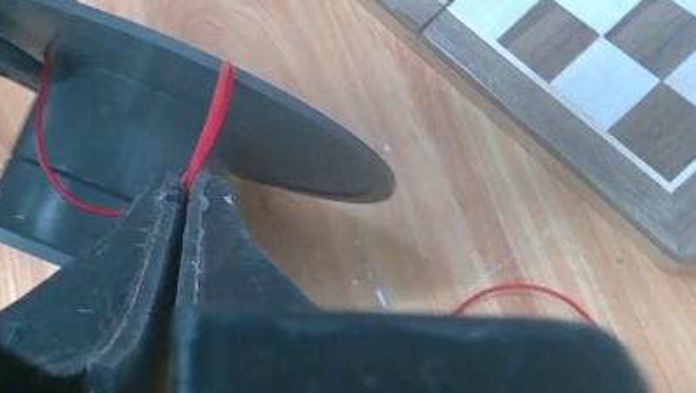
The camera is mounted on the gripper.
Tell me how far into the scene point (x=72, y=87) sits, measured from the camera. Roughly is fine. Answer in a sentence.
The depth is 235 mm.
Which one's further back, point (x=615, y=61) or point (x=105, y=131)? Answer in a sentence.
Point (x=615, y=61) lies farther out.
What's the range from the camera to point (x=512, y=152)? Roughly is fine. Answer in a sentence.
It's 358 mm away.
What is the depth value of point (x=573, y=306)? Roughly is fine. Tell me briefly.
341 mm.
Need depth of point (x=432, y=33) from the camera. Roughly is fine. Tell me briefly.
Somewhere near 349 mm.
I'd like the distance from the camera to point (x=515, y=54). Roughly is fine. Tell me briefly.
341 mm from the camera.
